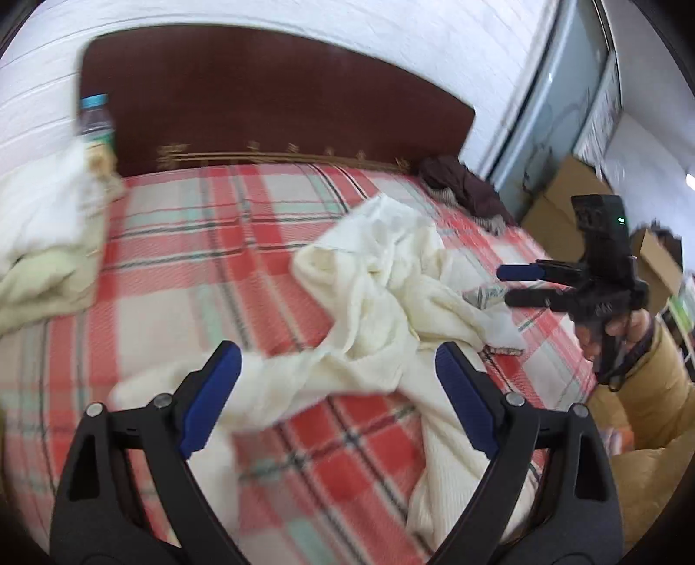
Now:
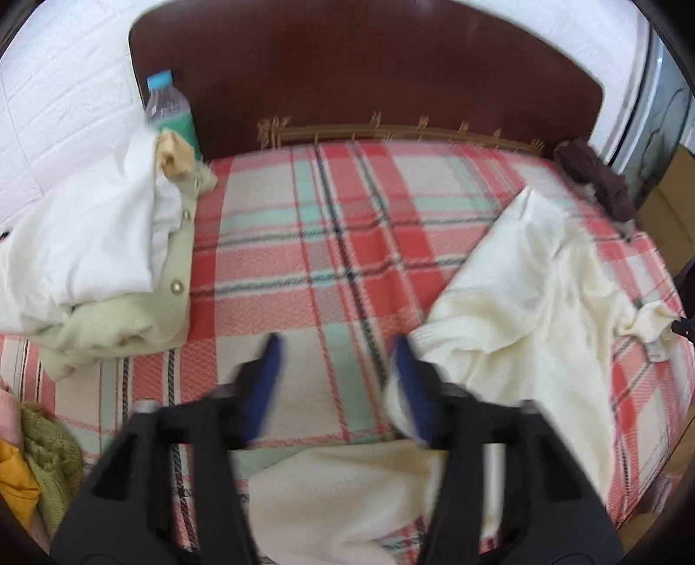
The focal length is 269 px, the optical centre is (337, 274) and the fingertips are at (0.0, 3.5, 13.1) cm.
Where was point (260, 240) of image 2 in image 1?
[152, 233]
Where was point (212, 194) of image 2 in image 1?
[120, 202]
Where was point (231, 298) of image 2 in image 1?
[128, 271]
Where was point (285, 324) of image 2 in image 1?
[166, 287]
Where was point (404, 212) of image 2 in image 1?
[264, 213]
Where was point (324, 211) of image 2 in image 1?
[202, 213]
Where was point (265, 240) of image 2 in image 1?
[156, 233]
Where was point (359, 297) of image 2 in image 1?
[222, 267]
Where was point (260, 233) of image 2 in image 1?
[153, 228]
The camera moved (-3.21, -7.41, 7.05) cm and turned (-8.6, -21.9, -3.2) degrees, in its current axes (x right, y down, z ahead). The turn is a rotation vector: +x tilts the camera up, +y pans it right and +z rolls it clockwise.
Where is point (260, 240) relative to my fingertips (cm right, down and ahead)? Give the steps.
Match in image 1: (152, 233)
Lens distortion: too large to triangulate
Estimated depth ≈ 25.9 cm
Right of the camera ≈ -7.6 cm
Down from the camera ≈ -3.3 cm
From the fingertips = (right, down, depth) - fingertips = (-7.6, -3.3, 25.9) - (0.0, 3.5, 13.1) = (-7.6, -6.8, 12.8) cm
If I closed now, would that point be between the fingertips? no
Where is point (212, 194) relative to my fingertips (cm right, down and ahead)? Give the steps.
Match in image 1: (120, 202)
Lens distortion: too large to triangulate
Estimated depth ≈ 30.1 cm
Right of the camera ≈ -15.6 cm
Down from the camera ≈ -10.0 cm
From the fingertips = (right, down, depth) - fingertips = (-15.6, -10.0, 30.1) - (0.0, 3.5, 13.1) = (-15.6, -13.5, 17.0) cm
If I closed now, would that point be between the fingertips? no
